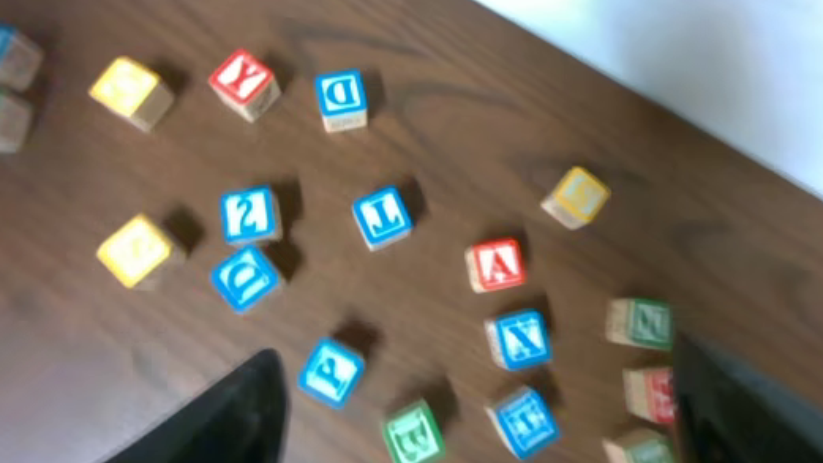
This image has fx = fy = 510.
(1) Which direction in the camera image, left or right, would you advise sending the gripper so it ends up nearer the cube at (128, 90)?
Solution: Left
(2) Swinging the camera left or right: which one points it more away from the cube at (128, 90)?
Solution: Right
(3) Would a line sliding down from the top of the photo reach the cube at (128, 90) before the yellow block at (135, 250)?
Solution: Yes
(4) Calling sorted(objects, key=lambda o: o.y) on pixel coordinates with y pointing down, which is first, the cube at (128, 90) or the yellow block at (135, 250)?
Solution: The cube
